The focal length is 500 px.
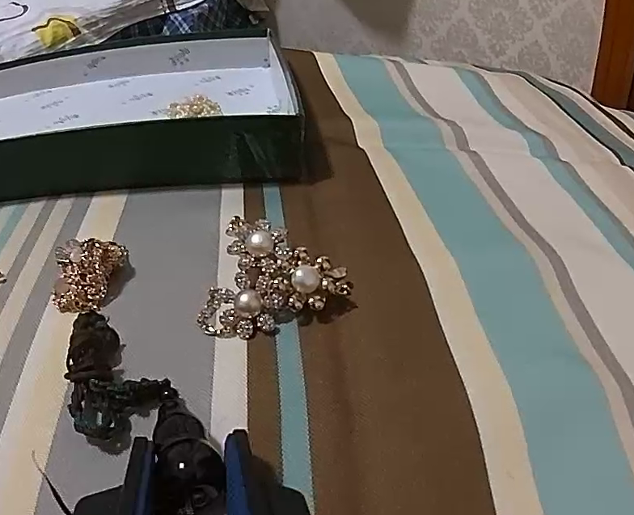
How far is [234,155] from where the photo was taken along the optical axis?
229mm

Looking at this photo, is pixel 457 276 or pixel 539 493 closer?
pixel 539 493

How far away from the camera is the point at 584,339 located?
170mm

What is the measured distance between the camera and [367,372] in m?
0.149

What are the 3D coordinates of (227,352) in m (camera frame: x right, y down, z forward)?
(-0.028, 0.030, 0.152)

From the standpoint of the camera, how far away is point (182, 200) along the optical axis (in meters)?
0.224

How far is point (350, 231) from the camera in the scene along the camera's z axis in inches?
8.22

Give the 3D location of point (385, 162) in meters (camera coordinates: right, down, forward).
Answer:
(0.038, -0.051, 0.264)

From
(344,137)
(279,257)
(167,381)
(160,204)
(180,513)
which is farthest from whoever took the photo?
(344,137)

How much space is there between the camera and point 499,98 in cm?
38.5

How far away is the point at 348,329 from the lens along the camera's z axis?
0.163 metres

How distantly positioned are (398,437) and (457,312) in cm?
5.9

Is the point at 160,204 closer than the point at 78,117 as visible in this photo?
Yes

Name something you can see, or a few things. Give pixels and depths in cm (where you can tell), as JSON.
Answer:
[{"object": "dark tasselled cord", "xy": [111, 392]}, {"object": "pearl brooch", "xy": [277, 285], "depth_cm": 16.1}]

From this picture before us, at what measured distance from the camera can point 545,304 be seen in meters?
0.183

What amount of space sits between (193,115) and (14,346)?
17.5cm

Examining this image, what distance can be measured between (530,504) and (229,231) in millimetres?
136

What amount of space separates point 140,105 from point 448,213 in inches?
9.00
